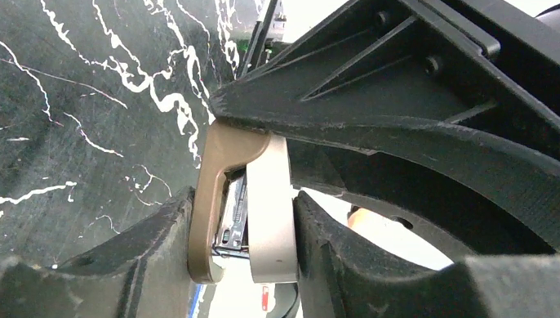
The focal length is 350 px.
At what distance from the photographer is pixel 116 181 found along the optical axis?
20.7 cm

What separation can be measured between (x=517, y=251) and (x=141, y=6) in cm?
21.7

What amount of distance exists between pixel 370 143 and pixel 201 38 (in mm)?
215

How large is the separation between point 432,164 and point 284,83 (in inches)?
2.30

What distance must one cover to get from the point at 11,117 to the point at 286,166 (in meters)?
0.112

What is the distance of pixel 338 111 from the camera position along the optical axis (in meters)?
0.121

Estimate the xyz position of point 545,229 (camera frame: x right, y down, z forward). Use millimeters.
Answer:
(67, 18, 94)

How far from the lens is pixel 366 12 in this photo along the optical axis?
13.4 cm

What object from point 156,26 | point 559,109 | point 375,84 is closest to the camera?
point 559,109

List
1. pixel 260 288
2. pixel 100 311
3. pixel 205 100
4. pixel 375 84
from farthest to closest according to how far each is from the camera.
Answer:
pixel 260 288 > pixel 205 100 > pixel 375 84 > pixel 100 311

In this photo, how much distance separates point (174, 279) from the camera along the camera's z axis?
0.089 m

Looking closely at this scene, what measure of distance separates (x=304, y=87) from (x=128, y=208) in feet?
0.500

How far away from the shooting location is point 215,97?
0.139 meters

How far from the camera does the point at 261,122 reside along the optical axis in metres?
0.128

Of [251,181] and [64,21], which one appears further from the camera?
[64,21]

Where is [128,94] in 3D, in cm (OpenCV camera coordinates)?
(-9.1, -3.9, 20.4)

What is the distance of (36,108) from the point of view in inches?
5.66

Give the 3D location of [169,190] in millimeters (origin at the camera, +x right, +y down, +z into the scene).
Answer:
(-87, 25, 273)

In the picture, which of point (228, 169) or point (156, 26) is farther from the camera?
point (156, 26)

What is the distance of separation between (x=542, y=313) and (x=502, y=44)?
4.10 inches

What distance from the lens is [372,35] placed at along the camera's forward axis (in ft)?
0.453

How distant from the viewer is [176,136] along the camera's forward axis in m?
0.271
